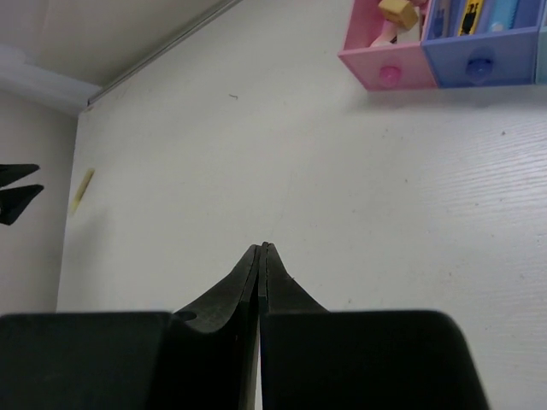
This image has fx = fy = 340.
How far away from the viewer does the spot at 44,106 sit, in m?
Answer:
roughly 0.825 meters
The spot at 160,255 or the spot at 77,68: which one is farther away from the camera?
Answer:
the spot at 77,68
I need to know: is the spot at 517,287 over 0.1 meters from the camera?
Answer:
yes
